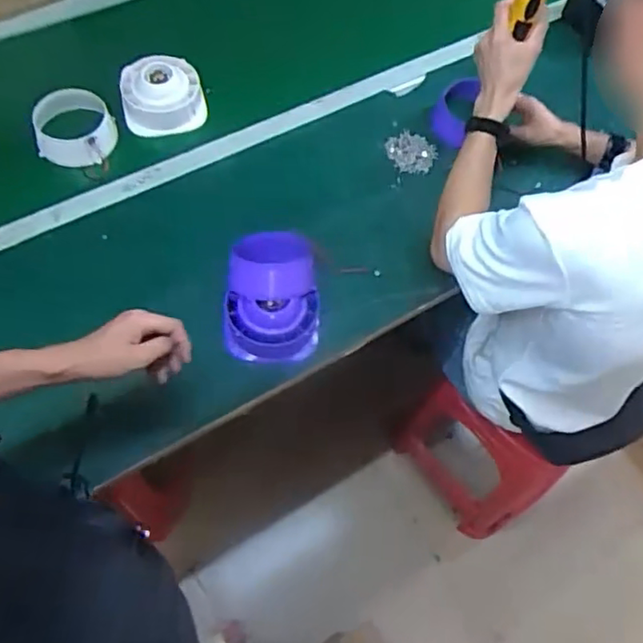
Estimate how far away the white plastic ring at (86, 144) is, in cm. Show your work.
Edges: (33, 128), (117, 128)
Real size ≈ 13.8 cm
Size in pixels = 117 - 33 = 84 px
Focal length ≈ 610 px
Depth = focal length * real size / size in pixels = 610 * 13.8 / 84 = 100.2 cm
